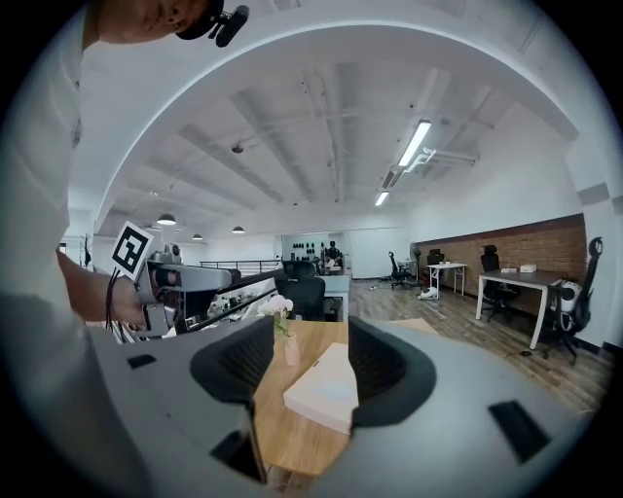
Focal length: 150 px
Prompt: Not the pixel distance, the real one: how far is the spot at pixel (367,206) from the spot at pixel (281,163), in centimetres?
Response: 391 cm

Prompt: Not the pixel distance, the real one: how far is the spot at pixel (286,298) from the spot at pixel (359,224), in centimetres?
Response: 509 cm

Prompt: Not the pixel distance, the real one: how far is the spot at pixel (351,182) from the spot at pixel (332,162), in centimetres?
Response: 154 cm

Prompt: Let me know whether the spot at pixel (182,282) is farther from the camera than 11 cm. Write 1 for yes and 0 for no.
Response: 1

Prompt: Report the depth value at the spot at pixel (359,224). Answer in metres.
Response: 5.72 m

